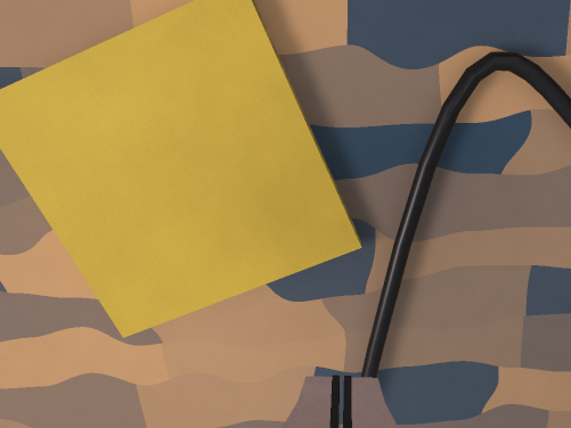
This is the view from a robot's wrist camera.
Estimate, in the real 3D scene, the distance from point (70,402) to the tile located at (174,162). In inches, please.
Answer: 4.0 inches
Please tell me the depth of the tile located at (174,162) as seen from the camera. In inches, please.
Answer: 7.6 inches
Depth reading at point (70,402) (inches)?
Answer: 9.2 inches
